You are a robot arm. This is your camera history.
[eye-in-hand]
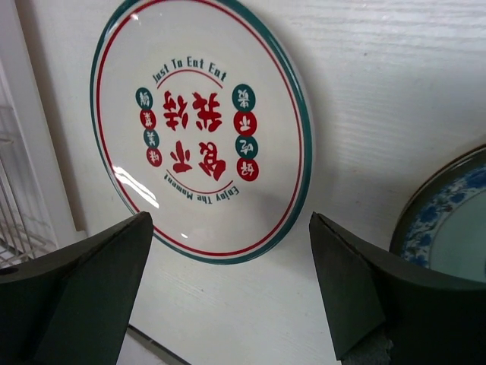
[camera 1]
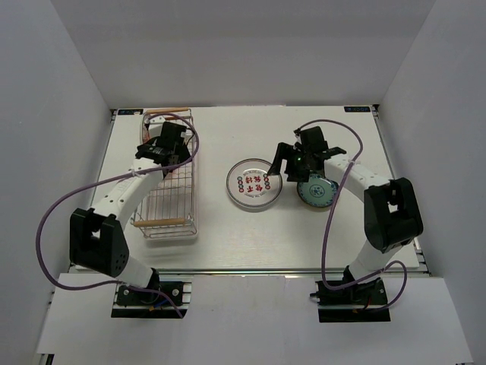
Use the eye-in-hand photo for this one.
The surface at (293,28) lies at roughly 7 in from the camera.
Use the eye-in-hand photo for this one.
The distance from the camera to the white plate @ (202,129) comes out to 9 in.
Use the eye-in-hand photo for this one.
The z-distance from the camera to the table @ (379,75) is 6 in.
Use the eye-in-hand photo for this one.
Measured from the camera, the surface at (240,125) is 8 in away.
